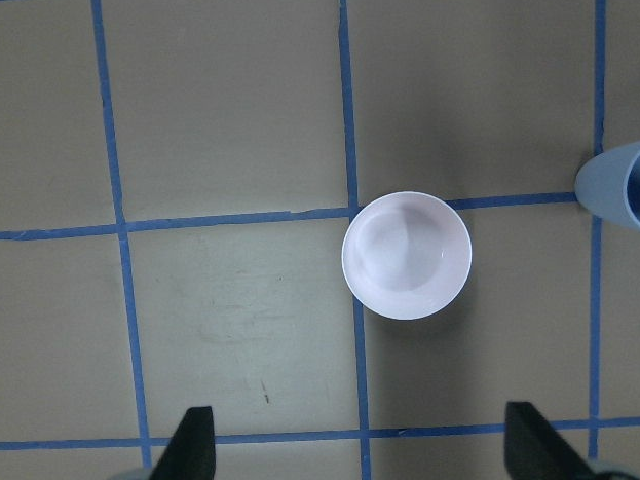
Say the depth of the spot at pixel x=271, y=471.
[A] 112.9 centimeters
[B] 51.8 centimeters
[B]

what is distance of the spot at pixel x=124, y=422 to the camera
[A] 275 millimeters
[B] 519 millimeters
[B]

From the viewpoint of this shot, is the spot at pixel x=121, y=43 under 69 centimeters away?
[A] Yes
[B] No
[A]

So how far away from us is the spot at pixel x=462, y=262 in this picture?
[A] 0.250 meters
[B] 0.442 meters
[B]

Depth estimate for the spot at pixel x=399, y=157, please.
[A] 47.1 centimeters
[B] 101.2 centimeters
[A]

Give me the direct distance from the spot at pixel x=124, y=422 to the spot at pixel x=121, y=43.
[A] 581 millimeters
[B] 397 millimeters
[B]

